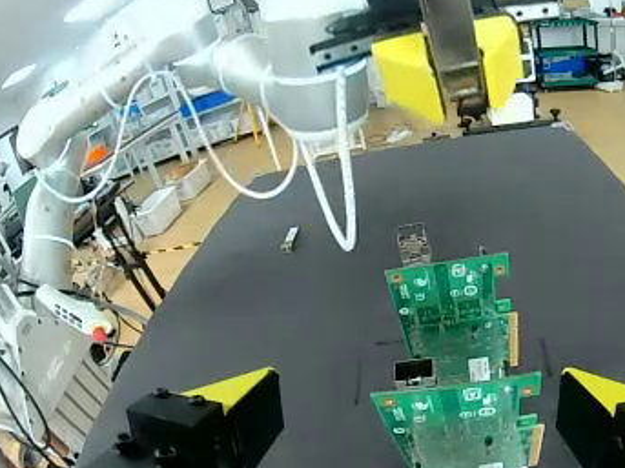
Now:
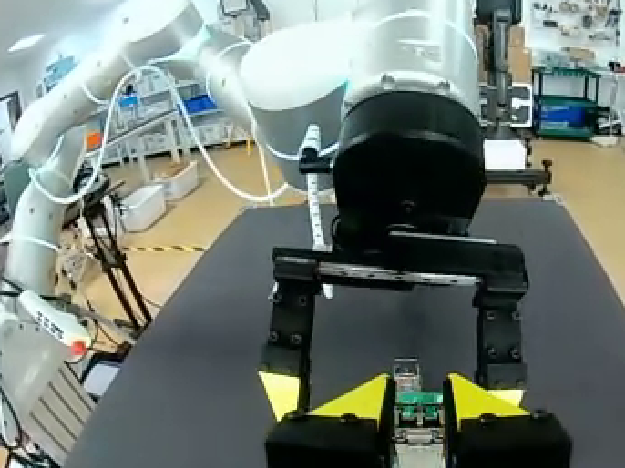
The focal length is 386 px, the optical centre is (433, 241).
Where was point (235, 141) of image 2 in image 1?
[242, 134]
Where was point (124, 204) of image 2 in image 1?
[140, 210]
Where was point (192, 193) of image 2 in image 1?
[205, 191]
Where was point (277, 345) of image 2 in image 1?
moved
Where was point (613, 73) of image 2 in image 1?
[610, 19]
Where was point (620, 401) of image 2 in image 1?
out of view
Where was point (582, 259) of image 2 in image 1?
[598, 174]
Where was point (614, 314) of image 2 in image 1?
out of view
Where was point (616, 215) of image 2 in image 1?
out of view
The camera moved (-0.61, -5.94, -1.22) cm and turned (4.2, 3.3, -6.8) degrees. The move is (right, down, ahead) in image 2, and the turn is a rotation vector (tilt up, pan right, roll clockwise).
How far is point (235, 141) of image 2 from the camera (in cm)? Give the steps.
Match in image 1: (242, 134)
Lens distortion: too large to triangulate
Depth by eye ≈ 377.6 cm
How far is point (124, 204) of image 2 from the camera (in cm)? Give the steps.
Match in image 1: (140, 210)
Lens distortion: too large to triangulate
Depth by eye ≈ 230.6 cm
